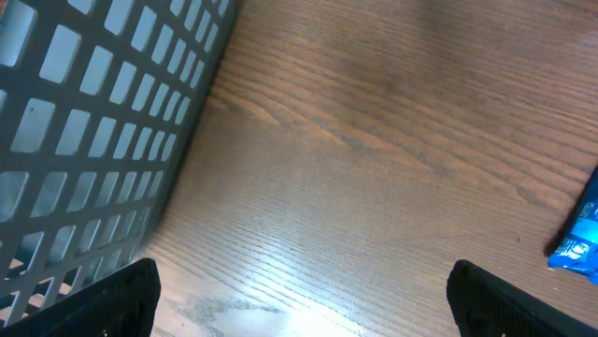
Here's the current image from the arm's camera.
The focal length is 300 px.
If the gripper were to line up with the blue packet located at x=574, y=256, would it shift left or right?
For the blue packet located at x=574, y=256, it's right.

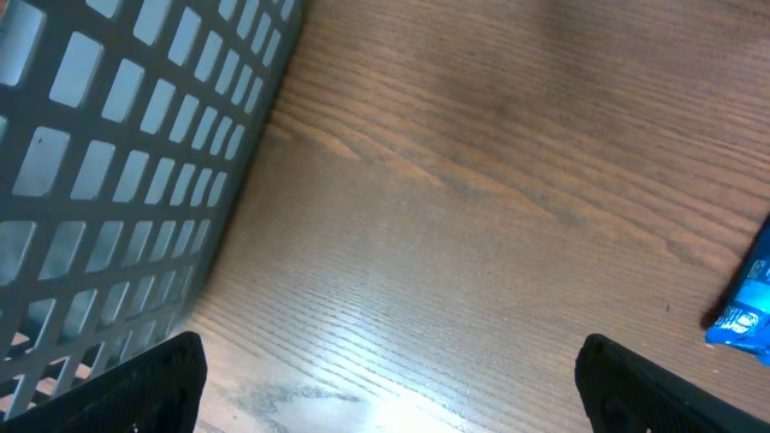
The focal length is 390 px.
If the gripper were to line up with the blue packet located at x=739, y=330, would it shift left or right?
For the blue packet located at x=739, y=330, it's right.

